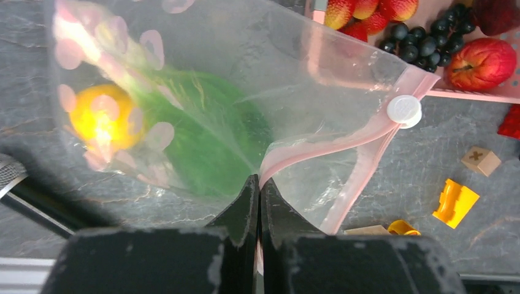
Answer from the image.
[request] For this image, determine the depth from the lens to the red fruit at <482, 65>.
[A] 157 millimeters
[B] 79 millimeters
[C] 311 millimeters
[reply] C
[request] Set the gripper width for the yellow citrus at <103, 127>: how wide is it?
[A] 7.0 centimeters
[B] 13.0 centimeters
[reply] A
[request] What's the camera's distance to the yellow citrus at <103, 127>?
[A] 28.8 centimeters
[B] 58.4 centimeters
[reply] A
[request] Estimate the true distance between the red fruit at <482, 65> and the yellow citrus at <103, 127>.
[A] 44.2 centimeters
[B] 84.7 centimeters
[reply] A
